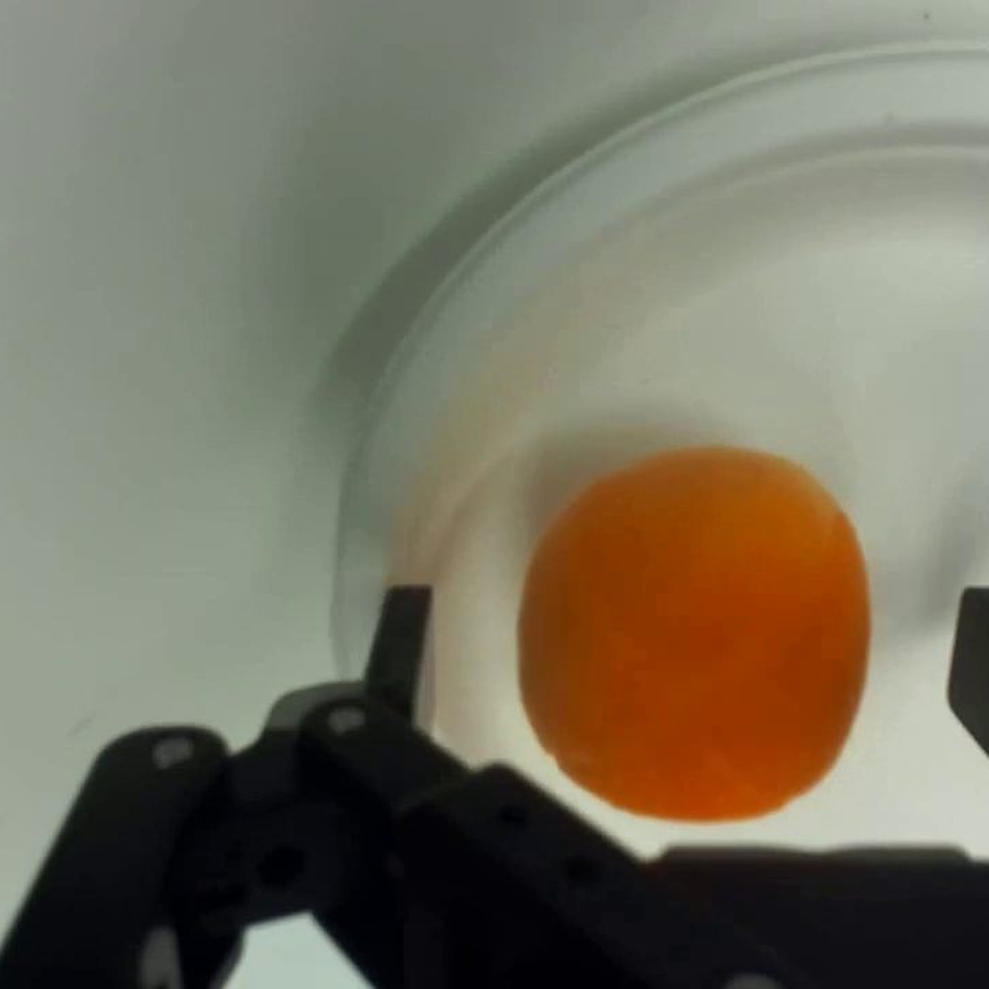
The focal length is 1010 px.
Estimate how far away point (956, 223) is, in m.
0.148
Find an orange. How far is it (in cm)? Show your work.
Position in the image: (695, 599)
Edges: (693, 448), (693, 819)
Size in pixels = 819 - 448 = 371 px
Real size ~ 5.3 cm
Distance = focal length * real size / size in pixels = 1010 * 5.3 / 371 = 14.4 cm
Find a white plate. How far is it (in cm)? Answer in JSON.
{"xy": [934, 269], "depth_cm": 15.2}
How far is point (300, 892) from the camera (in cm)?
11.7
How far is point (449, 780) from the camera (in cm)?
9.9
